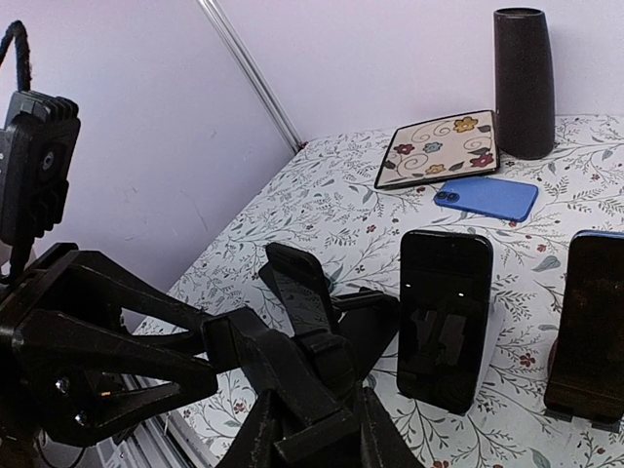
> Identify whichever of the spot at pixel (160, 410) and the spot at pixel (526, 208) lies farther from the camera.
the spot at pixel (526, 208)
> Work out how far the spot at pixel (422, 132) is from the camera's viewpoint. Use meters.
0.616 m
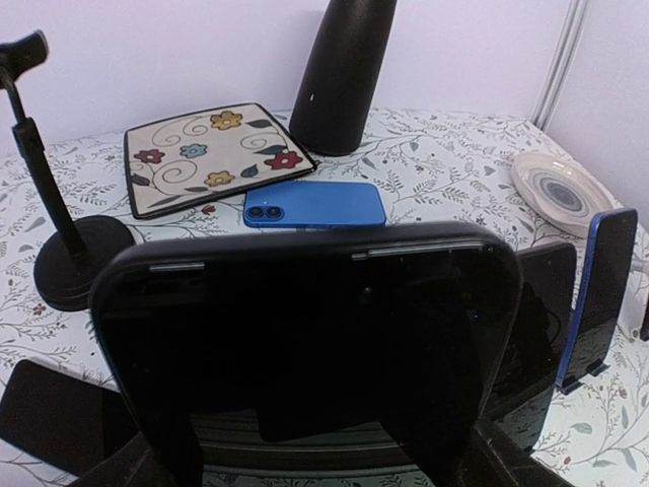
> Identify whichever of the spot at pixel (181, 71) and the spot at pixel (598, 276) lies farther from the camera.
the spot at pixel (181, 71)
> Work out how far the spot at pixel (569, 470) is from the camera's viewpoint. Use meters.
0.177 m
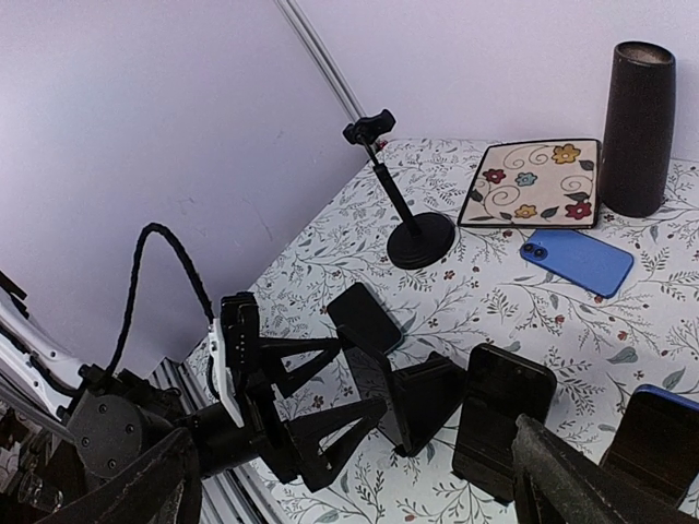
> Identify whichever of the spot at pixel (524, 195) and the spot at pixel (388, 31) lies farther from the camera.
the spot at pixel (388, 31)
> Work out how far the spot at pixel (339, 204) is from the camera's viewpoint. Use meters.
0.804 m
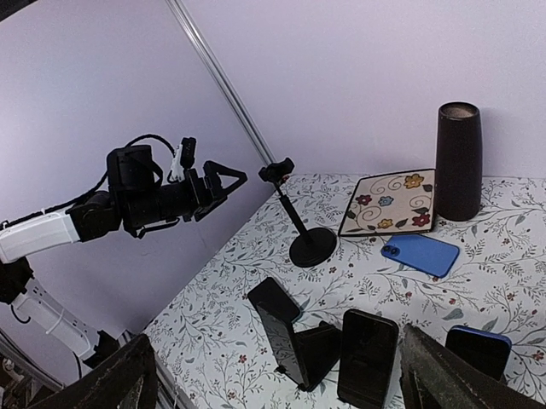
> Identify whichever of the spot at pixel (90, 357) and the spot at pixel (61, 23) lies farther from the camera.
the spot at pixel (61, 23)
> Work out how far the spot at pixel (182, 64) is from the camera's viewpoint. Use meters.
0.796 m
